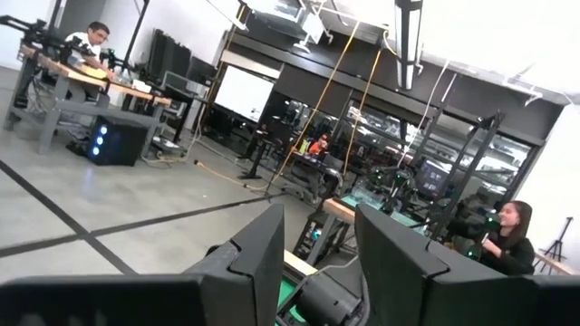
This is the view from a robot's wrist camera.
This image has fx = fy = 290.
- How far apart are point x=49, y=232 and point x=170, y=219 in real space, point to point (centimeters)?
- 89.5 cm
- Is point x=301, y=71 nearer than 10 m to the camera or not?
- yes
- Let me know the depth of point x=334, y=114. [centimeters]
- 527.2 cm
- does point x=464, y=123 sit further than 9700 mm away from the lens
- no
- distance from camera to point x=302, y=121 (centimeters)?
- 527.5 cm
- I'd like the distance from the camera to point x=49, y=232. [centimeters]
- 179.8 cm
